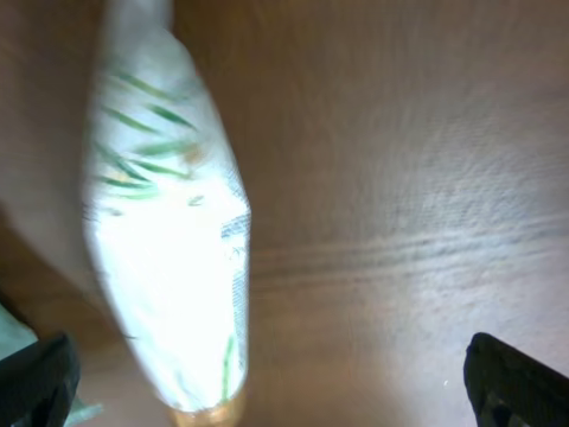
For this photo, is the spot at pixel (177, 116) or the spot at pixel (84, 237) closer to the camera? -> It's the spot at pixel (177, 116).
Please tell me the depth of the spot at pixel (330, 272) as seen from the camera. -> Close to 20.4 cm.
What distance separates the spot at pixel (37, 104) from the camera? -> Approximately 15.1 cm.
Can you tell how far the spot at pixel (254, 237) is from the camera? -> I'd estimate 19.0 cm.
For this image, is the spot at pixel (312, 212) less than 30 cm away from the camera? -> yes
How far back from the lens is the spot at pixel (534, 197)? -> It's roughly 18.6 cm from the lens.
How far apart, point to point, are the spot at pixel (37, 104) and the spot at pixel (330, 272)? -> Just about 15.4 cm.
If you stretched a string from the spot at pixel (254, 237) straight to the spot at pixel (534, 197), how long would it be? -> Just about 13.4 cm.
